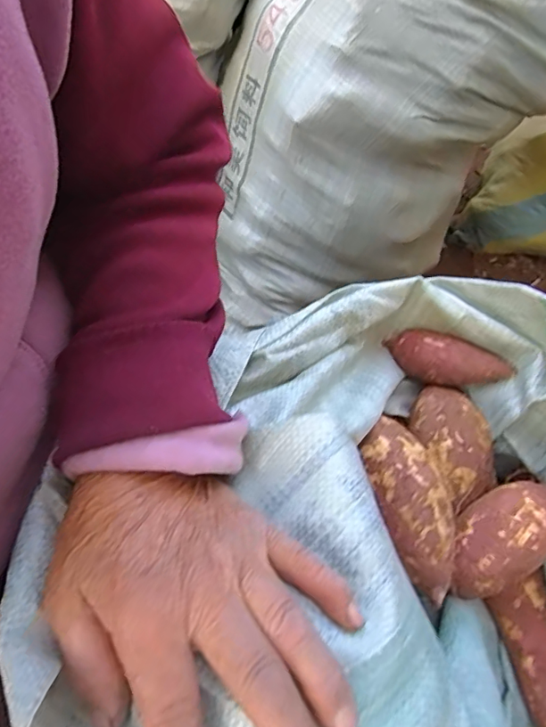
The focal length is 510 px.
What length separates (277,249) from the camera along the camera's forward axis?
699mm

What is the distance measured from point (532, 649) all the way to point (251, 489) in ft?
0.794

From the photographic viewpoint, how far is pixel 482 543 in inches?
12.45

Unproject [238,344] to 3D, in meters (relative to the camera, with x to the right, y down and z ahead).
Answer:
(-0.021, -0.012, 0.317)

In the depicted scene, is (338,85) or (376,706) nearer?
(376,706)

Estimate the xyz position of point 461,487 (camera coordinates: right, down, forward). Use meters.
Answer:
(0.128, 0.085, 0.345)

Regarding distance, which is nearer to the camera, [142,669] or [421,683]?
[142,669]

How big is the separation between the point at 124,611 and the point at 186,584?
0.022 meters

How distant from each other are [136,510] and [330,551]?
0.085 m

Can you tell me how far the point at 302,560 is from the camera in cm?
20.5

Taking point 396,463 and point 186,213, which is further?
point 396,463

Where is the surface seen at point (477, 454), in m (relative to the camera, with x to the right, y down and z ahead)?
(0.139, 0.062, 0.346)

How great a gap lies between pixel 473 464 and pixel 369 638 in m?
0.178

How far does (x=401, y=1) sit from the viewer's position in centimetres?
48.9

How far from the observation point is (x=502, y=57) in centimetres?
52.1

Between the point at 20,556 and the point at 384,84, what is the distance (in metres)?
0.526

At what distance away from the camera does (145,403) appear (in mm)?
216

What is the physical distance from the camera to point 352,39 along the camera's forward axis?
0.505m

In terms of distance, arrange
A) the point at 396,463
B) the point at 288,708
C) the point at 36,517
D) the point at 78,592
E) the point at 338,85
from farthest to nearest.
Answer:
the point at 338,85 > the point at 396,463 > the point at 36,517 > the point at 78,592 > the point at 288,708

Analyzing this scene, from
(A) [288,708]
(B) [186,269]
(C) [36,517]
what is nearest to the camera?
(A) [288,708]

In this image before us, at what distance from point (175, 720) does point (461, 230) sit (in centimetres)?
95.6

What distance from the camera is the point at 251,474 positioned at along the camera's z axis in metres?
0.252

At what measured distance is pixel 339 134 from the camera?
56.1cm
